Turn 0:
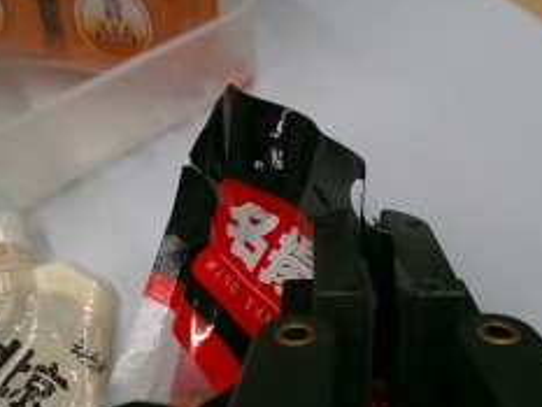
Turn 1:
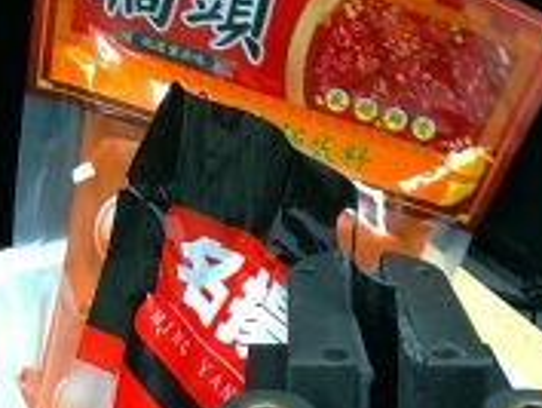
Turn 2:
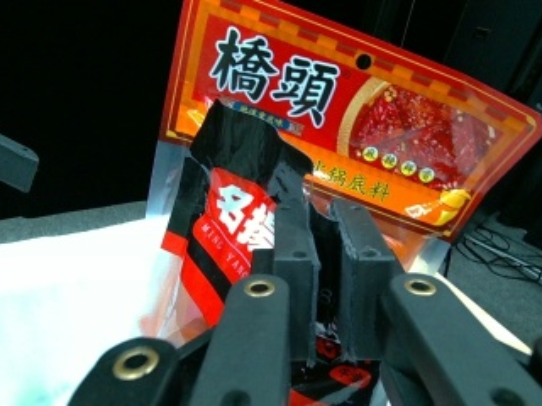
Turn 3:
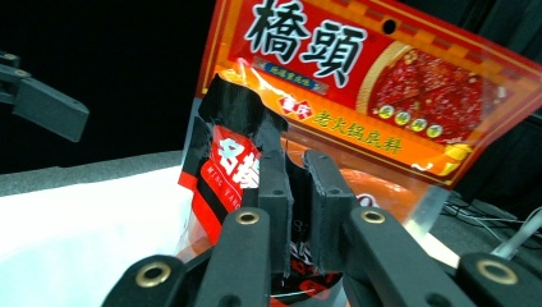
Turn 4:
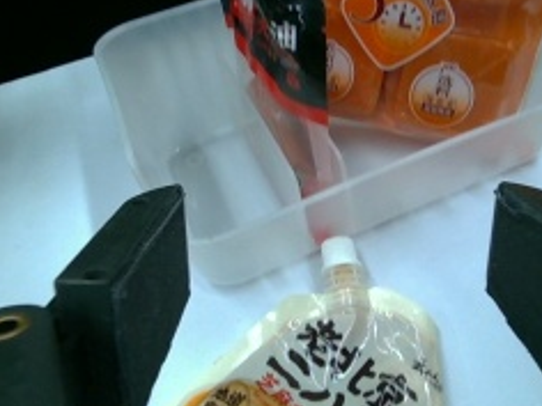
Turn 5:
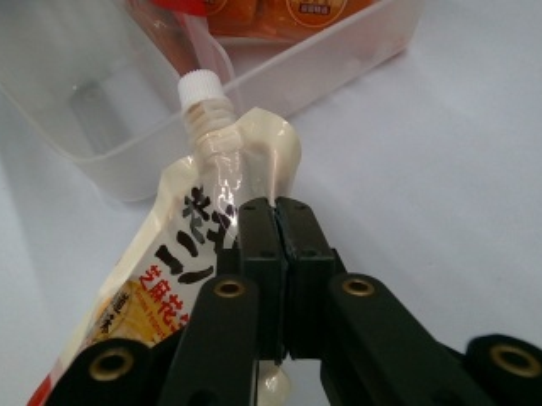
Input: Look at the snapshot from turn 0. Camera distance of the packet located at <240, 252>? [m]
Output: Around 0.108 m.
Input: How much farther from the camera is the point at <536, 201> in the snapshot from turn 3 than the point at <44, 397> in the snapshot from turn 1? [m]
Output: 1.336 m.
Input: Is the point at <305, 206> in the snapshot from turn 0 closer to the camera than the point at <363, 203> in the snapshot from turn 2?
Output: Yes.
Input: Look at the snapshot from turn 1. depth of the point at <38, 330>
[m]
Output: Around 0.296 m.
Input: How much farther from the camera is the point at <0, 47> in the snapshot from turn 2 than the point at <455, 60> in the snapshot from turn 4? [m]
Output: 0.596 m.
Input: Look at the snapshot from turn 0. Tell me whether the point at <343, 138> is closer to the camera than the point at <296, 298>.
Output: No.
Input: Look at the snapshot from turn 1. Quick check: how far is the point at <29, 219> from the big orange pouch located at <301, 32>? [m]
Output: Around 0.135 m.
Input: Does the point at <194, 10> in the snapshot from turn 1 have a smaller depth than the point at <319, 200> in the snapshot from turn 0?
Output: No.
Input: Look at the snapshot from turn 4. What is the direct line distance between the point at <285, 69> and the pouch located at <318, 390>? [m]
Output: Around 0.136 m.
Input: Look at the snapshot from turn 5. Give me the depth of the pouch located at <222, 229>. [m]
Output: Around 0.111 m.
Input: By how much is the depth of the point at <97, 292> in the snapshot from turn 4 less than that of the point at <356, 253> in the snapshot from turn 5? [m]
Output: 0.110 m.
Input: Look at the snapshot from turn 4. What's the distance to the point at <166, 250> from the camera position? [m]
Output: Around 0.081 m.
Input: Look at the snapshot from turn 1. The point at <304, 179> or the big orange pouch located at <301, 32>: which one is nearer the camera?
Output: The point at <304, 179>.
